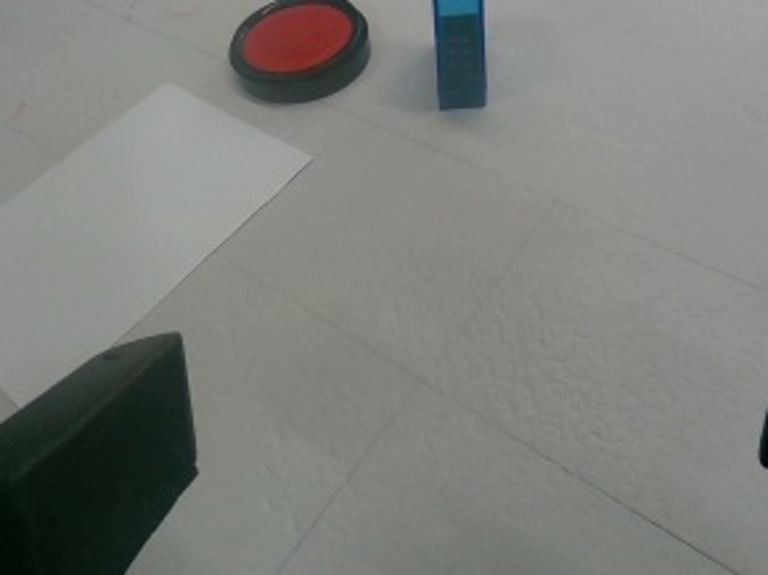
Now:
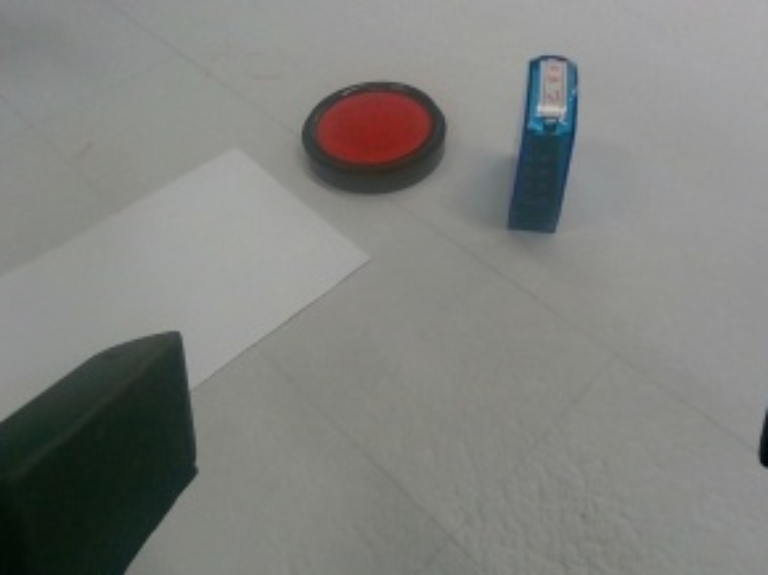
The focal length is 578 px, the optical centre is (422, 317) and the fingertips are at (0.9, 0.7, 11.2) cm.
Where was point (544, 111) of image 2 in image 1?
out of view
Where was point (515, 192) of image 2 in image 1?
[439, 75]
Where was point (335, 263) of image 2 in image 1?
[279, 168]
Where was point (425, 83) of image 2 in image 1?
out of view
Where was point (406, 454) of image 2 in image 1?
[371, 318]
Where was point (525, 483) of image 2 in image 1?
[484, 323]
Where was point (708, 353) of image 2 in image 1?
[642, 186]
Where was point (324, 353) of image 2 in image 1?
[281, 247]
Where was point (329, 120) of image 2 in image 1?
[253, 39]
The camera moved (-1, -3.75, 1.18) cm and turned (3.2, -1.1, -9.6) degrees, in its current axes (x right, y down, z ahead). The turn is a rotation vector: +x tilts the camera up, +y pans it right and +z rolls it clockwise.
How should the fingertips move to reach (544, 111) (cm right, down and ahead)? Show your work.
In image 1: out of view, so can't triangulate
Depth: about 21.6 cm
Right of the camera = (x - centre x) * depth / focal length = (544 - 422) * 21.6 / 578 = 4.6 cm
Down from the camera = (y - centre y) * depth / focal length = (111 - 317) * 21.6 / 578 = -7.7 cm
From the fingertips = (right, down, depth) - fingertips = (4.6, -7.7, 21.6) - (0.9, 0.7, 11.2) = (3.7, -8.4, 10.4) cm
Between the fingers? no
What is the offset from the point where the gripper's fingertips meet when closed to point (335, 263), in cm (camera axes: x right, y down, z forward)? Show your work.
In image 1: (279, 168)
Lens distortion: small
Without the rotation = (279, 168) rotated by (-3.2, 1.1, 9.6) degrees = (316, 182)
Shift in y = 182 - 263 = -81 px
Pixels from centre = 182 - 317 = -135 px
Depth = (focal length * move down - pixels from centre * move ahead) / shift = (578 * (-3.75) - (-135) * 1.18) / (-81) = (-2167.5 - (-159.3)) / (-81) = -2008.2 / (-81) = 24.8 cm
Right of the camera = (x - centre x) * depth / focal length = (335 - 422) * 24.8 / 578 = -3.7 cm
Down from the camera = (y - centre y) * depth / focal length = (263 - 317) * 24.8 / 578 = -2.3 cm
From the fingertips = (right, down, depth) - fingertips = (-3.7, -2.3, 24.8) - (0.9, 0.7, 11.2) = (-4.6, -3.0, 13.6) cm
Between the fingers? no
